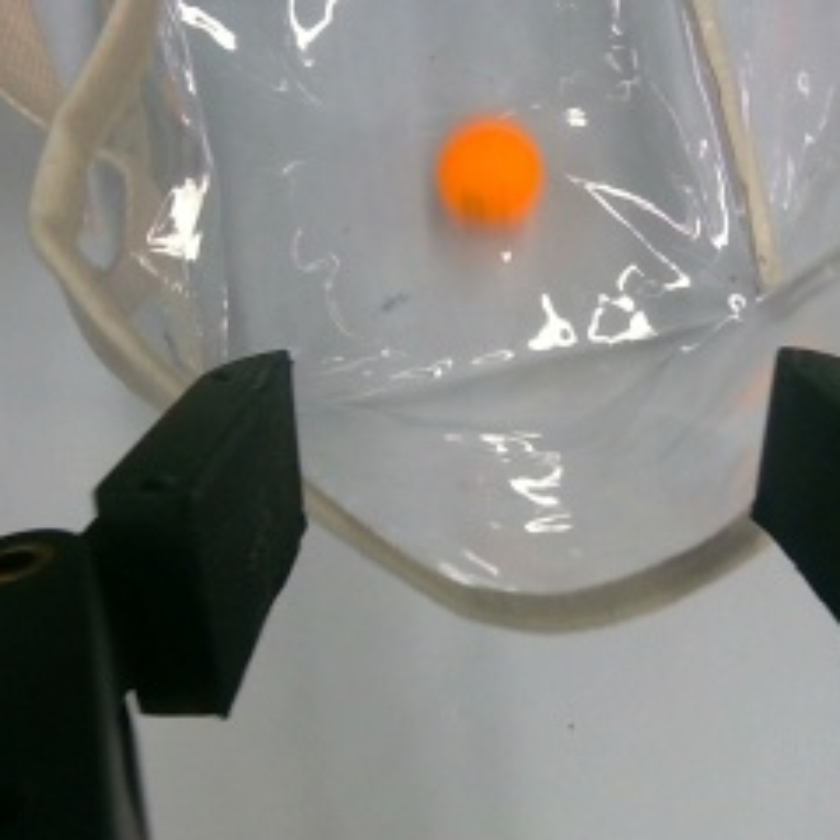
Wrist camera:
Which direction of camera yaw, left or right, would take the bag located at (796, 155) farther from the middle of the image?
1) left
2) right
Answer: 1
Is the claim 'the bag located at (796, 155) is not on the right side of the photo' correct?
1) yes
2) no
Answer: 2
